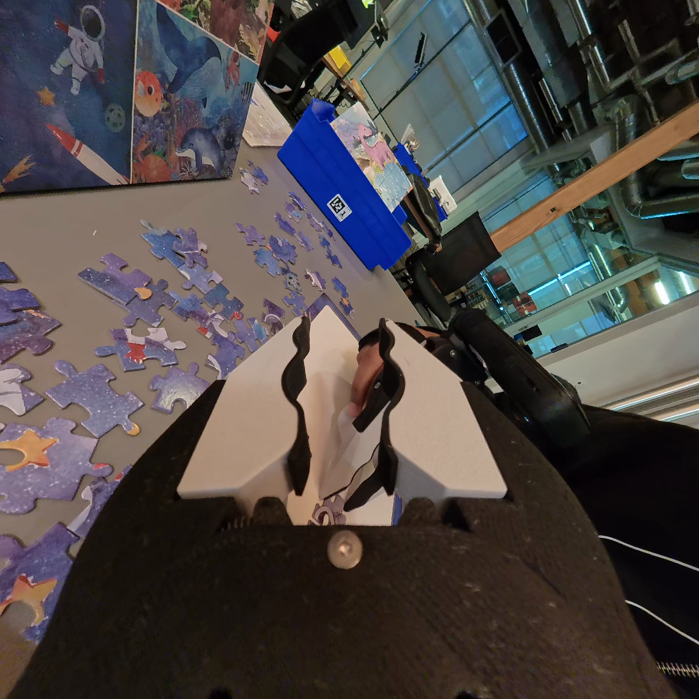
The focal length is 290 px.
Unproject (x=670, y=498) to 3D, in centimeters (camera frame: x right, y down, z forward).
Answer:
(27.5, 12.8, 25.1)

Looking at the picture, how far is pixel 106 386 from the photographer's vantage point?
0.155 meters

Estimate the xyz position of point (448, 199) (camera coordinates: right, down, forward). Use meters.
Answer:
(0.852, -1.291, 2.527)

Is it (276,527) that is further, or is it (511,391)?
(511,391)

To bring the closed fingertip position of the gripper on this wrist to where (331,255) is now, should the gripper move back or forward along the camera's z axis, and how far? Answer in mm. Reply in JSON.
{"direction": "forward", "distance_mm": 337}

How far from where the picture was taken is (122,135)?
20.1 cm

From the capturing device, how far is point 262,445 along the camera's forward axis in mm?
73

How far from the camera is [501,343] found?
0.196m

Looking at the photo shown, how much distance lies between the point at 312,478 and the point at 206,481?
18.5 cm

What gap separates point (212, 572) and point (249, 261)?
0.985 ft

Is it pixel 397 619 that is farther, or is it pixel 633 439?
pixel 633 439

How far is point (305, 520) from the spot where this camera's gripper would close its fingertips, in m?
0.153

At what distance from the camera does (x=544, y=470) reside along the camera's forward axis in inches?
2.64

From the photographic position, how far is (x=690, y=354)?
2464mm

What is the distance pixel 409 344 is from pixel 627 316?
5131 millimetres

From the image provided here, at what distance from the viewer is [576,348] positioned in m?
2.788

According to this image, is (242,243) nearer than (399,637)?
No

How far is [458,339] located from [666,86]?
4.248 m

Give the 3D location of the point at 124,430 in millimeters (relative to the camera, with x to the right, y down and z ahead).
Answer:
(-117, 42, 152)

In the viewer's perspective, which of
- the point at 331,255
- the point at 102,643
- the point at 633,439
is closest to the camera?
the point at 102,643

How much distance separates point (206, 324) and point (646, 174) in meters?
4.508

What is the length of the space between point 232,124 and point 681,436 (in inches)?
21.44

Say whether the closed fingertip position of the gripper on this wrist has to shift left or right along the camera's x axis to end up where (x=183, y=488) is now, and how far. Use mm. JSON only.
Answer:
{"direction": "left", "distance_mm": 36}

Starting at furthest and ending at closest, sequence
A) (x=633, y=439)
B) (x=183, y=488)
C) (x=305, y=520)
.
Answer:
(x=633, y=439) → (x=305, y=520) → (x=183, y=488)

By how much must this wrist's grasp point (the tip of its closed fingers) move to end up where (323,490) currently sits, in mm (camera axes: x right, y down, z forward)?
(-21, 126, 79)

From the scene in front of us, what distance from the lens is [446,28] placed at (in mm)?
4442

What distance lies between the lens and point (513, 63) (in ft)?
13.688
